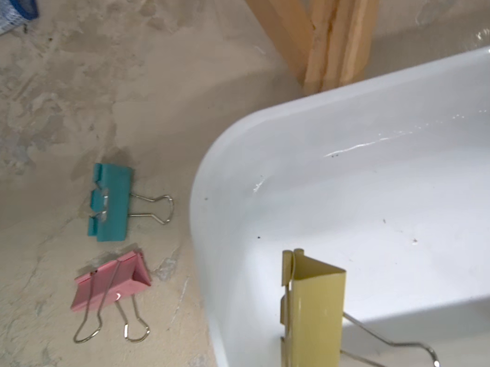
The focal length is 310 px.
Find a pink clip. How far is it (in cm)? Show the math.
Location: (132, 280)
Opposite edges: (74, 296), (145, 267)
Size in the image = √((145 − 74)² + (296 − 267)²) = 77 px
Actual size ≈ 5.2 cm
Distance from the camera = focal length × actual size / size in the image = 310 × 5.2 / 77 = 20.9 cm
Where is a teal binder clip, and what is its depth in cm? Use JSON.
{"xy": [110, 197], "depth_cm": 21.1}
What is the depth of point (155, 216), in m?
0.22
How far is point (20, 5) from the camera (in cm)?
22.0
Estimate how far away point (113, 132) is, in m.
0.22
